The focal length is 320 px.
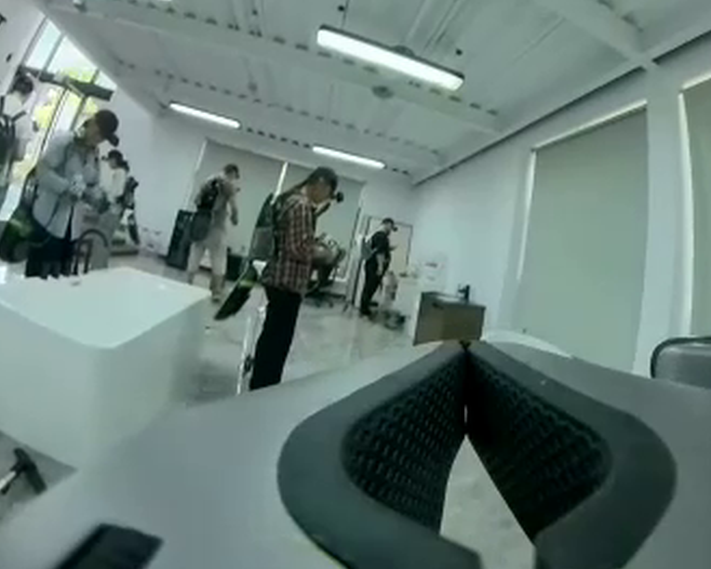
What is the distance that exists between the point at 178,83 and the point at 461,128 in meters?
4.454

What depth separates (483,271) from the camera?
3.620m

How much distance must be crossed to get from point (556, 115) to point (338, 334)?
3772mm

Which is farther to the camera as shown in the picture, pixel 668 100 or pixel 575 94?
pixel 575 94

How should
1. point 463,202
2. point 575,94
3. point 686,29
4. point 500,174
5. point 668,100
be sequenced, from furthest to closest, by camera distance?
point 463,202
point 500,174
point 575,94
point 668,100
point 686,29

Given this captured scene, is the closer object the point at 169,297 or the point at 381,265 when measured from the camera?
the point at 169,297

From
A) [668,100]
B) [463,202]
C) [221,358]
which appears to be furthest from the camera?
[463,202]

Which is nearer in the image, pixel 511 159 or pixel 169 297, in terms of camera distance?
pixel 169 297

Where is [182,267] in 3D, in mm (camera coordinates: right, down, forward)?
(-3237, -201, 6292)

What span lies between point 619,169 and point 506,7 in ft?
5.131

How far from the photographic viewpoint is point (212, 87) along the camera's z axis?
4.517m

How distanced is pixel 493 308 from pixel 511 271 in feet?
1.481

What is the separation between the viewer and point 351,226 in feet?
18.348

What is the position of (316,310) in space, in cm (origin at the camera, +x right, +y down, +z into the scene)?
(-64.9, 43.5, 582.1)

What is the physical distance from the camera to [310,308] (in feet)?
19.240

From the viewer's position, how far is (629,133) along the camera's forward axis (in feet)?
5.729

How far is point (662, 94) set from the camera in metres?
1.322

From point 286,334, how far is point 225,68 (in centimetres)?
363.7

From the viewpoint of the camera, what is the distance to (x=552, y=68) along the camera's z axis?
1.980 metres

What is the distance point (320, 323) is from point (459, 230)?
237.8 centimetres

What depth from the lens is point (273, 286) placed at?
206.8cm

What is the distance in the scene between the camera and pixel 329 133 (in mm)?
4880

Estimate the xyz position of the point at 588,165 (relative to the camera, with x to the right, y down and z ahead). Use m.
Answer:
(1.989, -0.959, 2.205)
